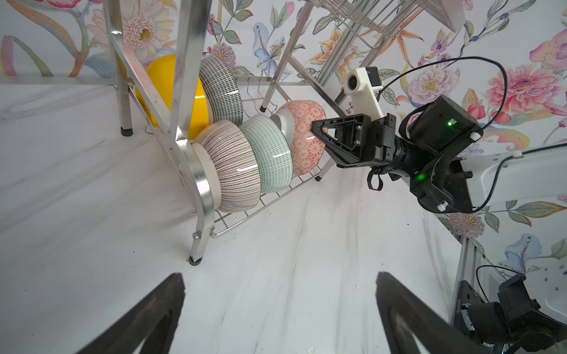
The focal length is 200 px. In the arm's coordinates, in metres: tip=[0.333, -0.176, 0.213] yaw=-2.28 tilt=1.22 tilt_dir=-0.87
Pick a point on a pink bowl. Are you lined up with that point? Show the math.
Pink bowl: pixel (303, 147)
Spot straight below the gripper: (207, 331)
Error right in the image ≈ 0.067 m
Error up in the image ≈ 0.186 m
Image right, in the arm's axes = (cos(yaw), sin(yaw)) = (cos(-2.28), sin(-2.28)) = (-0.651, -0.759)
Image up, in the arm's axes = (-sin(yaw), cos(yaw)) = (0.759, -0.651)
Move = error right · image right + error up · image up = 0.067 · (-0.651, -0.759) + 0.186 · (0.759, -0.651) = (0.098, -0.172) m
New position = tip + move = (0.333, -0.176) + (0.098, -0.172) = (0.431, -0.348) m
Length of the move = √(0.098² + (-0.172)²) = 0.198 m
Lined up (within 0.02 m)? 0.198 ≥ 0.02, so no
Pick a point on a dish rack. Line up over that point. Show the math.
Dish rack: pixel (201, 180)
Spot straight below the gripper: (207, 331)
Error right in the image ≈ -0.049 m
Error up in the image ≈ 0.087 m
Image right, in the arm's axes = (cos(yaw), sin(yaw)) = (cos(-2.28), sin(-2.28)) = (-0.651, -0.759)
Image up, in the arm's axes = (-sin(yaw), cos(yaw)) = (0.759, -0.651)
Move = error right · image right + error up · image up = -0.049 · (-0.651, -0.759) + 0.087 · (0.759, -0.651) = (0.098, -0.019) m
New position = tip + move = (0.333, -0.176) + (0.098, -0.019) = (0.431, -0.195) m
Length of the move = √(0.098² + (-0.019)²) = 0.100 m
Already lined up (within 0.02 m)? 0.100 ≥ 0.02, so no
